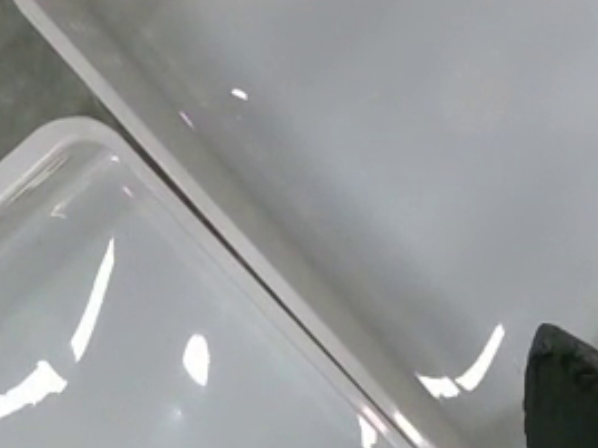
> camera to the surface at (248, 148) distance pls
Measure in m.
Around 0.389 meters.
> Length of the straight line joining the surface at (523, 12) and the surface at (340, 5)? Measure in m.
Around 0.074 meters.
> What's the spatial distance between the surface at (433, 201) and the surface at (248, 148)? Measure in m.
Around 0.079 meters.
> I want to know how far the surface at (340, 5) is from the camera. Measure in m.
Around 0.385 meters.
